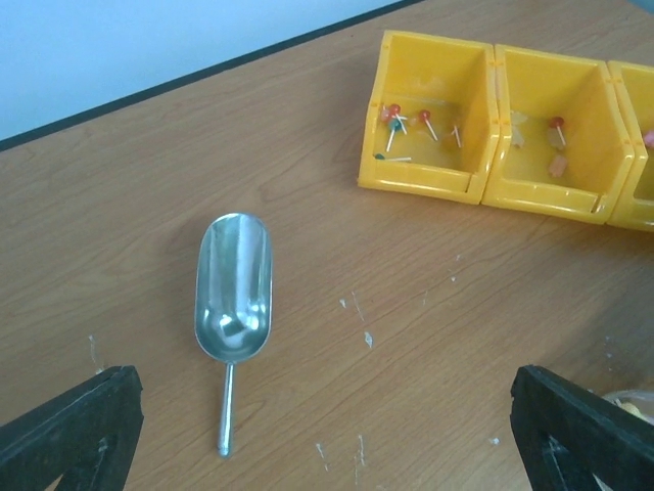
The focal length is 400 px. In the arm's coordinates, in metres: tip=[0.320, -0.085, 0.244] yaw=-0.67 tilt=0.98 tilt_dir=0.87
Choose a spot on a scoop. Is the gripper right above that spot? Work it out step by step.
Scoop: pixel (235, 263)
Spot straight below the gripper: (314, 455)
Offset right in the image ≈ -0.064 m
Offset up in the image ≈ 0.132 m
Image right, in the arm's axes = (cos(yaw), sin(yaw)) = (cos(-0.67), sin(-0.67)) = (0.784, -0.621)
Image up, in the arm's axes = (-sin(yaw), cos(yaw)) = (0.621, 0.784)
Move = offset right · image right + offset up · image up = -0.064 · (0.784, -0.621) + 0.132 · (0.621, 0.784) = (0.032, 0.143) m
Target = tip + move = (0.320, -0.085) + (0.032, 0.143) = (0.352, 0.058) m
Length of the move = √(0.032² + 0.143²) = 0.147 m
Lined up (within 0.02 m)? 0.147 ≥ 0.02, so no
